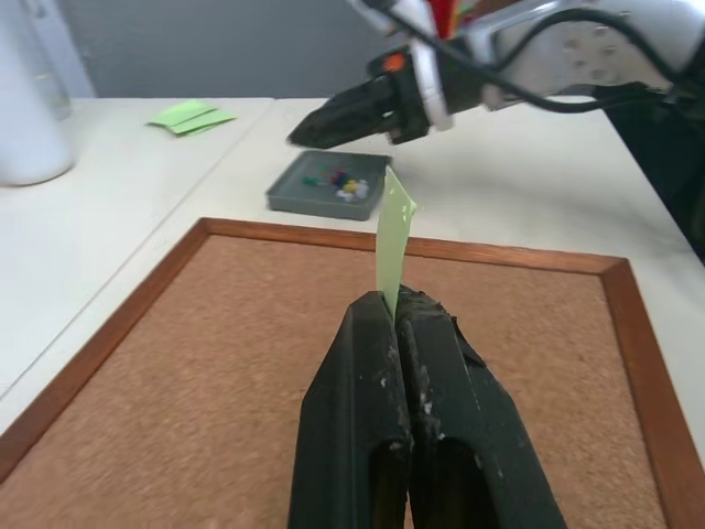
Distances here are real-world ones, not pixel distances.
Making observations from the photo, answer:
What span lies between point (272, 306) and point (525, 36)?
0.213m

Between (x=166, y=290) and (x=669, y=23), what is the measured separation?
31.7 centimetres

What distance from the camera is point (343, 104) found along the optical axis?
0.306 m

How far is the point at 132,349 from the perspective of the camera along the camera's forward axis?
23.5 centimetres

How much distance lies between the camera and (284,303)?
0.832 ft

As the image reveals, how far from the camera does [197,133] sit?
0.508 meters

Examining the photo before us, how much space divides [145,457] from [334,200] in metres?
0.224

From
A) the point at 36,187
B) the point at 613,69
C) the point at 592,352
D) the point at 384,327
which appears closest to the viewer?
the point at 384,327

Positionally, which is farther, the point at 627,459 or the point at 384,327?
the point at 627,459

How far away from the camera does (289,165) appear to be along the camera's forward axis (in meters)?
0.424

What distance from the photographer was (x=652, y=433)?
17.7cm

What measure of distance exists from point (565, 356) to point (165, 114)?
0.549 metres

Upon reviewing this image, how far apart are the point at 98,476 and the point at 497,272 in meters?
0.227

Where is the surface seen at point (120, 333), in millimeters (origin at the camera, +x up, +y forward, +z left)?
(-37, 243, 130)

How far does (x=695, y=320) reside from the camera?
0.238 metres

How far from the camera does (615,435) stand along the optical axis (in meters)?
0.179

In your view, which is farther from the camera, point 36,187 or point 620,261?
point 36,187

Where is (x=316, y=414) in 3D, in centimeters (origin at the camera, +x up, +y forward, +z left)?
(-2.1, 6.3, 0.5)

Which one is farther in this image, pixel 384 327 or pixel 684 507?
pixel 684 507

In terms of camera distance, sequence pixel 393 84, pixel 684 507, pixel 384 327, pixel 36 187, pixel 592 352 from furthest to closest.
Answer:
pixel 36 187
pixel 393 84
pixel 592 352
pixel 684 507
pixel 384 327

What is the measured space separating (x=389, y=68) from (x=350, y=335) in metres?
0.256

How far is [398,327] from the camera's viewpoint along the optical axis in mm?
76

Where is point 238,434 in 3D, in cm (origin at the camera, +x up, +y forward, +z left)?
(-7.4, 19.1, 5.0)
